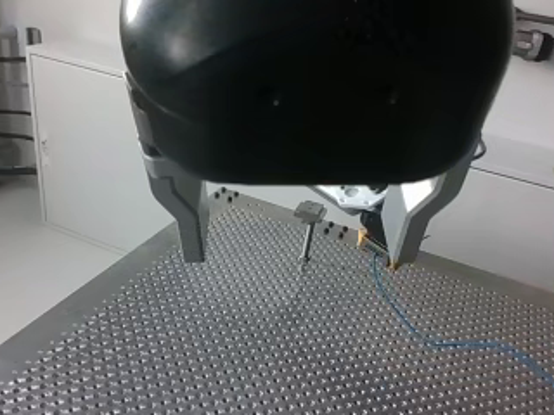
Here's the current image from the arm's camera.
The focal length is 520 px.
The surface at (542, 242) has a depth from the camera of 1.33 m.
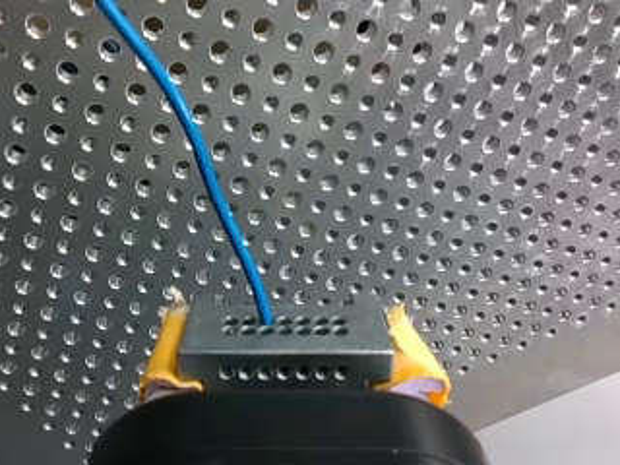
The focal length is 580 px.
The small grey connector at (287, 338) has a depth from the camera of 0.11 m.
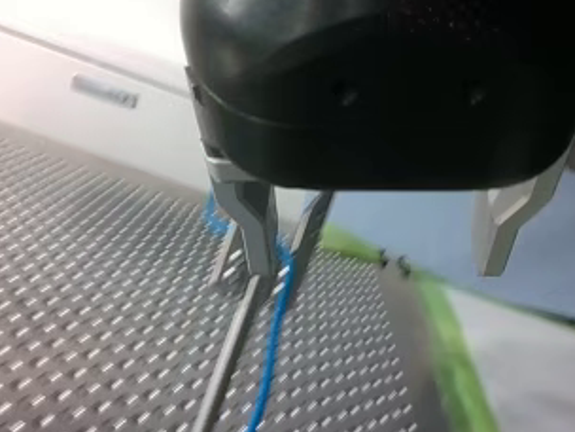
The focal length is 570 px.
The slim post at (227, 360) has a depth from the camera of 0.22 m.
